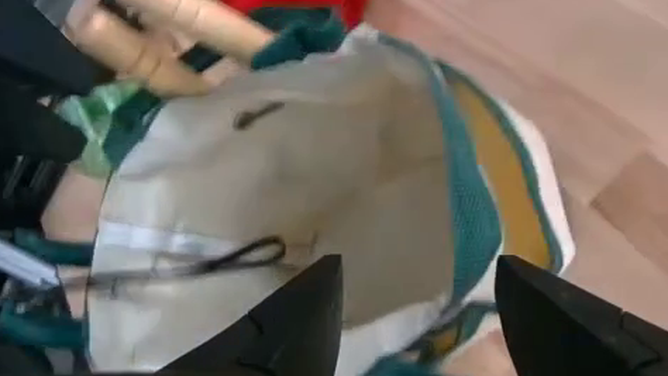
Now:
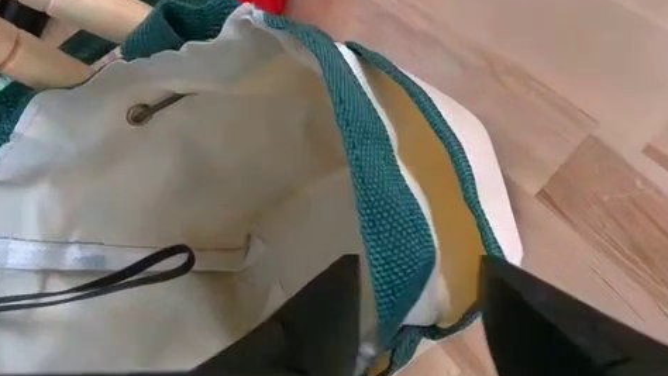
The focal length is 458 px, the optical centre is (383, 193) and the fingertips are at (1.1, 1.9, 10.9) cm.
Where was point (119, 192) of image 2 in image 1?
[221, 185]
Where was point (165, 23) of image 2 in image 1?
[294, 42]
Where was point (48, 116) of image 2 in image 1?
[174, 120]
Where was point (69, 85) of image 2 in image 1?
[197, 93]
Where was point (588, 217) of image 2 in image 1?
[638, 227]
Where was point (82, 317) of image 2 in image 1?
[182, 294]
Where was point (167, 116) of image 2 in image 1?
[266, 122]
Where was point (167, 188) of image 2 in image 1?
[257, 186]
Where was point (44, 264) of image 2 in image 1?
[156, 247]
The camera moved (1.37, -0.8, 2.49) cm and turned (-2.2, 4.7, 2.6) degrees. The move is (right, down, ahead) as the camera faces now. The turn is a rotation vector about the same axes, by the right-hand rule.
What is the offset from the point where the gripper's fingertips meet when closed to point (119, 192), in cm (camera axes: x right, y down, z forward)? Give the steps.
Match in image 1: (221, 185)
Lens distortion: small
Corrected for the turn = (221, 185) rotated by (2.2, -4.7, -2.6) degrees = (177, 175)
Shift in x = 177 - 119 = 58 px
Pixels from centre = 177 - 383 = -206 px
Depth = (focal length * move right - pixels from centre * move ahead) / shift = (458 * 1.37 - (-206) * 2.49) / 58 = (627.46 - (-512.94)) / 58 = 1140.4 / 58 = 19.7 cm
Right of the camera ~ -11.5 cm
Down from the camera ~ 0.0 cm
Offset = (right, down, depth) - fingertips = (-11.5, 0.0, 19.7) - (1.1, 1.9, 10.9) = (-12.6, -1.9, 8.8) cm
Would closing now pinch that exact spot? no
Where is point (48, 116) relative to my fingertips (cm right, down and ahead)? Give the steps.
Match in image 1: (174, 120)
Lens distortion: small
Corrected for the turn = (174, 120) rotated by (2.2, -4.7, -2.6) degrees = (121, 109)
Shift in x = 121 - 48 = 73 px
Pixels from centre = 121 - 383 = -262 px
Depth = (focal length * move right - pixels from centre * move ahead) / shift = (458 * 1.37 - (-262) * 2.49) / 73 = (627.46 - (-652.38)) / 73 = 1279.84 / 73 = 17.5 cm
Right of the camera ~ -13.0 cm
Down from the camera ~ -3.0 cm
Offset = (right, down, depth) - fingertips = (-13.0, -3.0, 17.5) - (1.1, 1.9, 10.9) = (-14.1, -4.9, 6.6) cm
Would closing now pinch that exact spot? no
